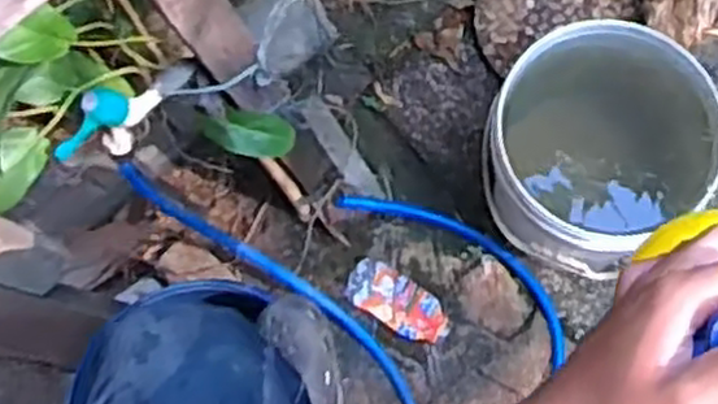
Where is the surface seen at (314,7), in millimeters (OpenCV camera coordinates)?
(-71, -315, 1530)

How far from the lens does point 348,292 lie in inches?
58.44

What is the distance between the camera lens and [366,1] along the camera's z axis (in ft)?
5.341

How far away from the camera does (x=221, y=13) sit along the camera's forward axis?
0.967 meters

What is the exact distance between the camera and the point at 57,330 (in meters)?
1.190

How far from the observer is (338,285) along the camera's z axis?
1.508 m

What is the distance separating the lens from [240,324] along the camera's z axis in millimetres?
720

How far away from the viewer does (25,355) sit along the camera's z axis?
46.38 inches

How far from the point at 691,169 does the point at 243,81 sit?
2.065 feet

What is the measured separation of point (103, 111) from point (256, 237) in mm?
562

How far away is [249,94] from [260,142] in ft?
0.286

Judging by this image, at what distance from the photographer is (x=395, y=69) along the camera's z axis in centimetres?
160.6

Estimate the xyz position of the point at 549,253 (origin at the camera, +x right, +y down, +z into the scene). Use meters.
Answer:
(0.271, 0.074, 1.330)

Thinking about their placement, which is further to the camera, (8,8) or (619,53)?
(619,53)

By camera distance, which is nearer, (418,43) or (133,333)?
(133,333)

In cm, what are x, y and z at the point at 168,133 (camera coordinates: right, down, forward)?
(-30.2, -11.1, 154.8)

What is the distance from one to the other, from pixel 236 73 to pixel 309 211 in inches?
17.97

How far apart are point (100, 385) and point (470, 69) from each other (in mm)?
1048

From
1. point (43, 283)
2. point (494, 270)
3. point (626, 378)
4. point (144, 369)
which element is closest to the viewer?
point (626, 378)

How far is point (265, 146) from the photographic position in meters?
1.175

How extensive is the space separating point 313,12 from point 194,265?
44.7 cm

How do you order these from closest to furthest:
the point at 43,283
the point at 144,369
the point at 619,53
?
1. the point at 144,369
2. the point at 43,283
3. the point at 619,53

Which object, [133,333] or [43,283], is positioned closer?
[133,333]
